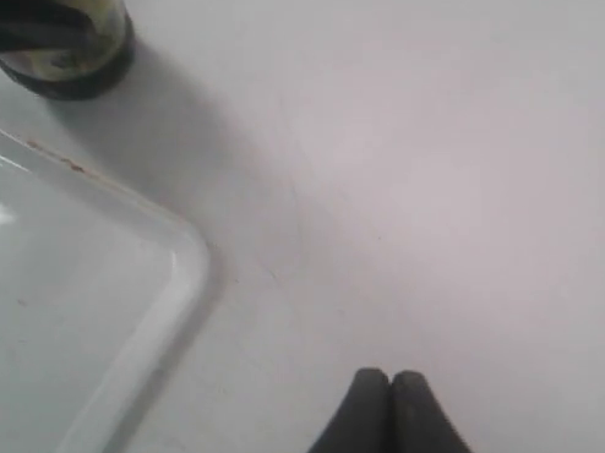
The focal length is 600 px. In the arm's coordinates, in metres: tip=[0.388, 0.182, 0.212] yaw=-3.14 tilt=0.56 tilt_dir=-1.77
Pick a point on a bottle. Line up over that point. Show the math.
Bottle: pixel (66, 41)
Spot straight below the gripper: (331, 390)
Offset right in the image ≈ -0.110 m
Offset up in the image ≈ 0.131 m
Image right, in the arm's axes = (cos(yaw), sin(yaw)) = (cos(-3.14), sin(-3.14)) = (-1.000, -0.002)
Image up, in the arm's axes = (-sin(yaw), cos(yaw)) = (0.002, -1.000)
Move = offset right × image right + offset up × image up = -0.110 × (-1.000, -0.002) + 0.131 × (0.002, -1.000) = (0.110, -0.131) m
Target = tip + move = (0.388, 0.182) + (0.110, -0.131) = (0.498, 0.051) m
Distance to move = √(0.110² + (-0.131)²) = 0.171 m
Lined up to begin with (within 0.02 m)? 0.171 ≥ 0.02, so no
